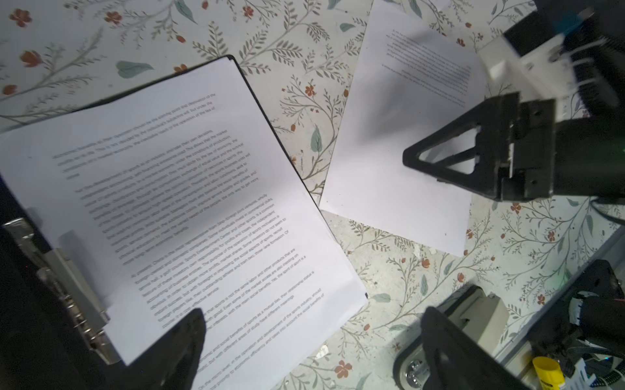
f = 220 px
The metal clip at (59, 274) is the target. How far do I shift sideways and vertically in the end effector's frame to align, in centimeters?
Left 19.7 cm, down 4.1 cm
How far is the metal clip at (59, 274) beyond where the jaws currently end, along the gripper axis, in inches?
2.7 in
